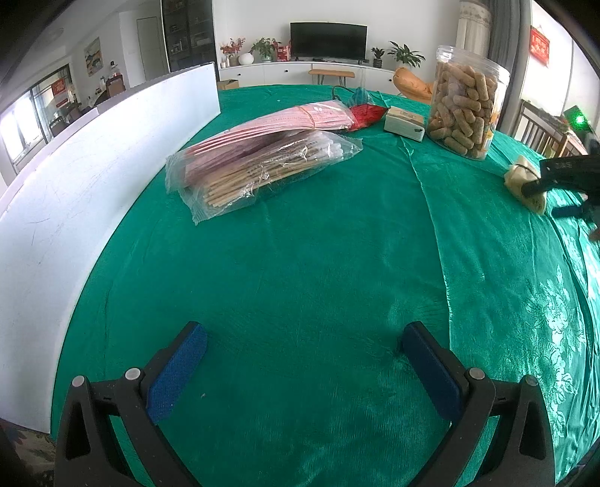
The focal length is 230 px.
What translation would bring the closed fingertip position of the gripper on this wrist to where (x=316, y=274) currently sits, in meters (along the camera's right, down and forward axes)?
(0.008, -0.024, 0.003)

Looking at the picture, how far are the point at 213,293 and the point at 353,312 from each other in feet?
0.258

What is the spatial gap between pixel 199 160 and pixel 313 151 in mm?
89

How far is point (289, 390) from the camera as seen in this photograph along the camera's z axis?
0.095 meters

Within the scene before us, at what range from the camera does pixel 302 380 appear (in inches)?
3.85

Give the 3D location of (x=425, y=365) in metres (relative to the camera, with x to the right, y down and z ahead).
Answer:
(0.052, 0.046, 0.080)

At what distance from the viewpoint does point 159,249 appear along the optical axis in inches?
5.71

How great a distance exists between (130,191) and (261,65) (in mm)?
2783

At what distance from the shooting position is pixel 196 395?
0.295 ft

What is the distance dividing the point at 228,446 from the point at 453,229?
0.684 feet

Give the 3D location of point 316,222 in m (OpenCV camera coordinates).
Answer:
(0.009, -0.024, 0.159)

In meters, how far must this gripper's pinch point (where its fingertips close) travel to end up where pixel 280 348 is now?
0.028

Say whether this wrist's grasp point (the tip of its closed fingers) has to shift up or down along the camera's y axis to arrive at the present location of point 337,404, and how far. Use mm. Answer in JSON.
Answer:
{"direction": "down", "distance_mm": 34}

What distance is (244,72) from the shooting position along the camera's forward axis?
79.98 inches

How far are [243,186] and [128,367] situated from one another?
0.475ft

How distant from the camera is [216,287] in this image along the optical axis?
128mm

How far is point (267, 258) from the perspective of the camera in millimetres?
141

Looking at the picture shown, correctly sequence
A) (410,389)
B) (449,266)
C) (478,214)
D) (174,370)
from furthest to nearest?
1. (478,214)
2. (449,266)
3. (410,389)
4. (174,370)

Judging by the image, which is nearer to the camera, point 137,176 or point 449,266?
point 449,266

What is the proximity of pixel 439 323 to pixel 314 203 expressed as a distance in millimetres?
120

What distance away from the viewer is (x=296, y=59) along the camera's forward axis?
6.301ft

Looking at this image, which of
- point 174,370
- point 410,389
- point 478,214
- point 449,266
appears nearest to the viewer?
point 174,370

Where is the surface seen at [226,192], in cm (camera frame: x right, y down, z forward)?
(-5.6, -4.7, 15.7)

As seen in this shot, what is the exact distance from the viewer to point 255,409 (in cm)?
8.8

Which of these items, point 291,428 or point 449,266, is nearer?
point 291,428

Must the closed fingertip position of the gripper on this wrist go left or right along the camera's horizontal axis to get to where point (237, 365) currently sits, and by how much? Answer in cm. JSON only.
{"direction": "left", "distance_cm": 3.2}
